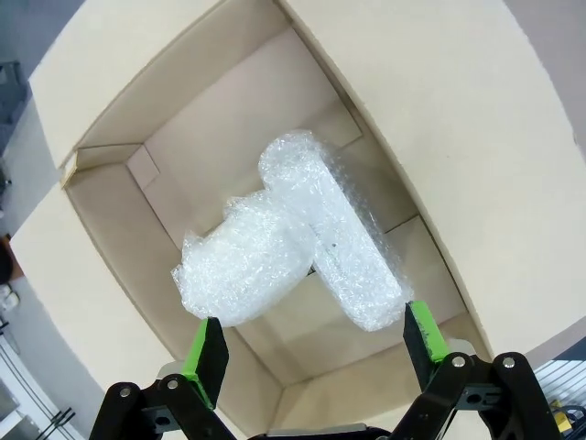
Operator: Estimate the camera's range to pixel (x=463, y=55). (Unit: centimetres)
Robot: around 16.2 cm
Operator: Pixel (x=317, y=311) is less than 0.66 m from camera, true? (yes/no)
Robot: yes
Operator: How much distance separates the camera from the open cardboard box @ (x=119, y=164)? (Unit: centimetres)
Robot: around 34.4 cm
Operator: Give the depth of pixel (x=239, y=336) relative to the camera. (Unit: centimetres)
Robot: around 38.0 cm
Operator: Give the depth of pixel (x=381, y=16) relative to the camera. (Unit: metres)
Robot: around 0.167 m
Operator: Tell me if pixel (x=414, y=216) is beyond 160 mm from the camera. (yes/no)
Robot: yes
